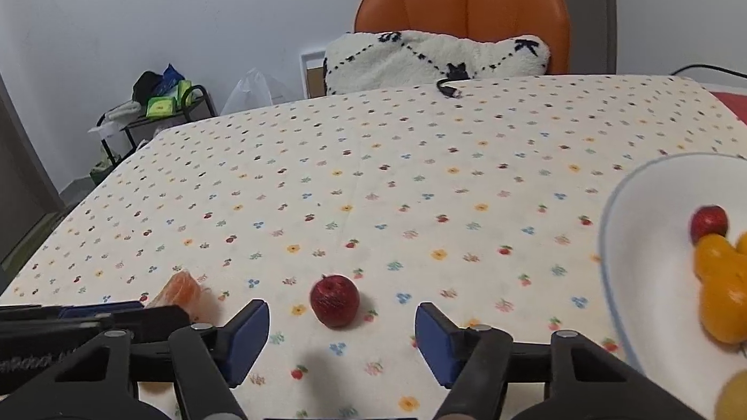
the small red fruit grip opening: 0.024 m
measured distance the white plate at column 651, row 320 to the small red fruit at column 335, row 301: 0.147 m
